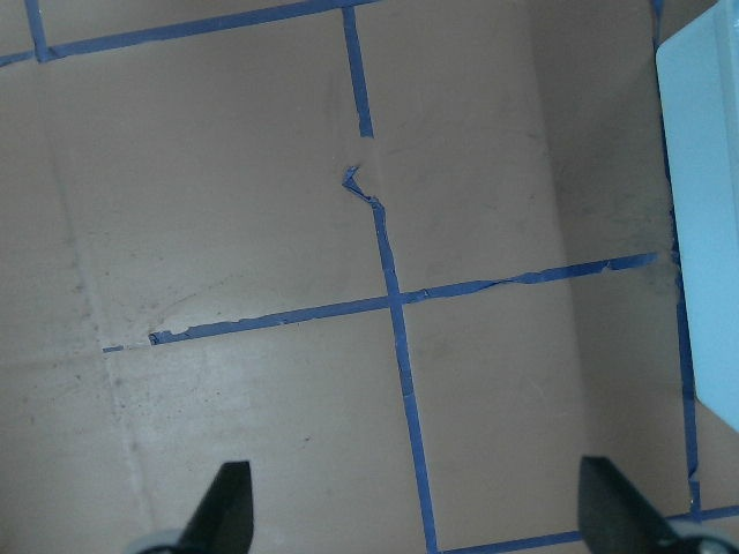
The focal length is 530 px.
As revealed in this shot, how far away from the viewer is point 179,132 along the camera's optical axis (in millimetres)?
428

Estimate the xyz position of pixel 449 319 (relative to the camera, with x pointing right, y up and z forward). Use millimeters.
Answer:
(62, -39, 451)

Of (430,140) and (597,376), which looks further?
(597,376)

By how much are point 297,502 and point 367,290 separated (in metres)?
0.203

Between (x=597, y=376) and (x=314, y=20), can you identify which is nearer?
(x=314, y=20)

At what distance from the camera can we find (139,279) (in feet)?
1.462

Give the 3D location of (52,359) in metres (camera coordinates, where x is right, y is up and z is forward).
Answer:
(-0.278, -0.074, 0.456)

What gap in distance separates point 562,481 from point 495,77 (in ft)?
1.152

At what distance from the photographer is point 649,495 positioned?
18.70 inches

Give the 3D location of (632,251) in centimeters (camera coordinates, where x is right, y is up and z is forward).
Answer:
(21.2, 1.9, 44.2)

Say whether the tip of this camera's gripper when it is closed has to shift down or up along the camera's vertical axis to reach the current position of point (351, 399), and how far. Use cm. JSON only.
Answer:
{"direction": "down", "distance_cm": 4.9}

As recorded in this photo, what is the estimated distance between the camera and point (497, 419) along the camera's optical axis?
0.464 m

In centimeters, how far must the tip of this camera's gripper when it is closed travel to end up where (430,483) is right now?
34.0

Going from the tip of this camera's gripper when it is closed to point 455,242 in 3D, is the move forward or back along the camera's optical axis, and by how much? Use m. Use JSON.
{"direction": "forward", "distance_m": 0.282}

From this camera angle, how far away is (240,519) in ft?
0.438

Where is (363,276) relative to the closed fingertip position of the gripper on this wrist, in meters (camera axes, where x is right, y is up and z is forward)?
(-0.022, 0.058, 0.286)

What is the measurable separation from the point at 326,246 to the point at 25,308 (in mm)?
260

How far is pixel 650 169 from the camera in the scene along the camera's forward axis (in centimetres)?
43.2

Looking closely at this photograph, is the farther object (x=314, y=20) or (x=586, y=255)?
(x=586, y=255)

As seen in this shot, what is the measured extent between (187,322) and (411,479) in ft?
0.782

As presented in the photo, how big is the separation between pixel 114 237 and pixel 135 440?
178 millimetres

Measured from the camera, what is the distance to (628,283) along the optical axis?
0.446m

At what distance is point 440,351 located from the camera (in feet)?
1.494

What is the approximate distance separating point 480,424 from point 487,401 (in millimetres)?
22

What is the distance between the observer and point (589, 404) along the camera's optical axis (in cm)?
46.2
